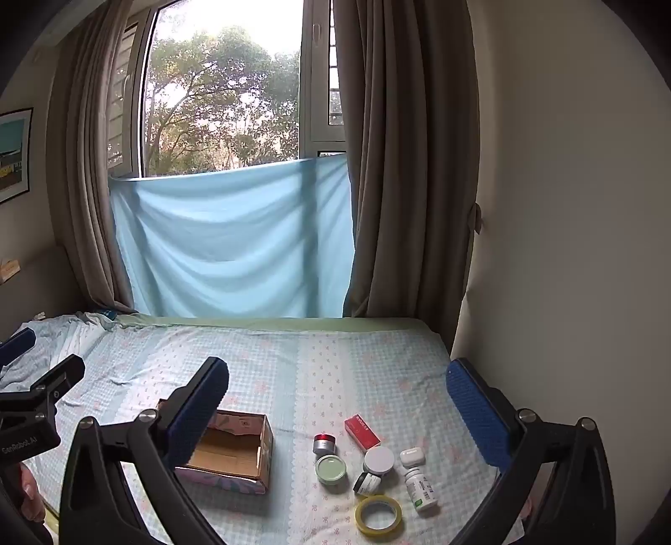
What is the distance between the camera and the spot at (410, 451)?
0.514 m
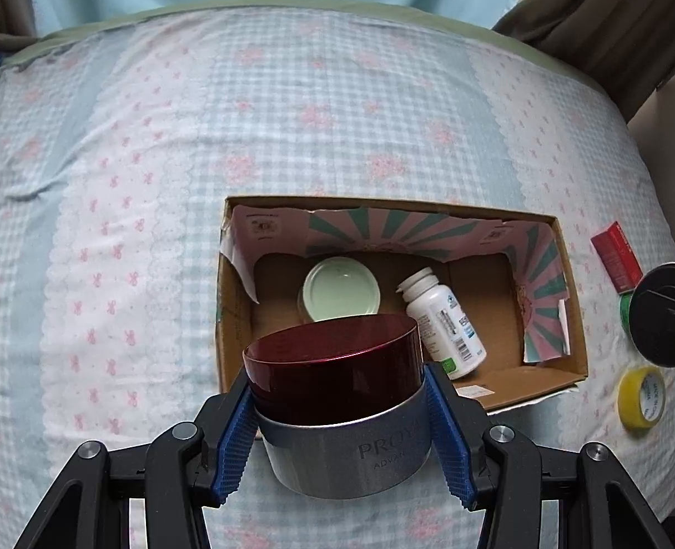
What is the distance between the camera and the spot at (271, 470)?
0.278 m
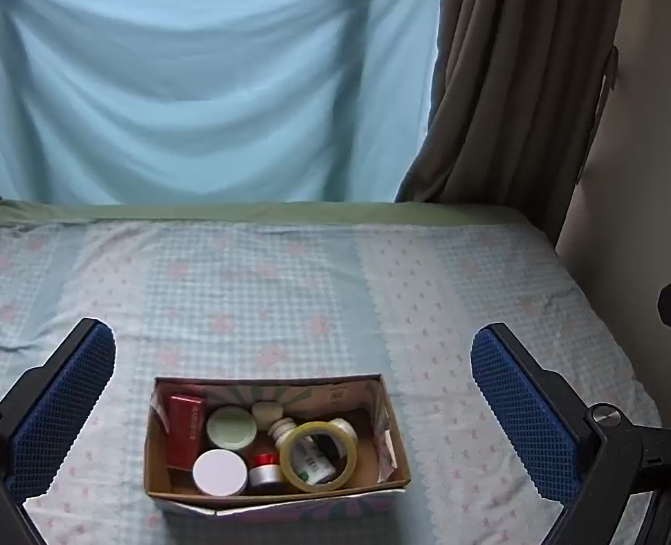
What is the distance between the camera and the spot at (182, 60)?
0.915 m
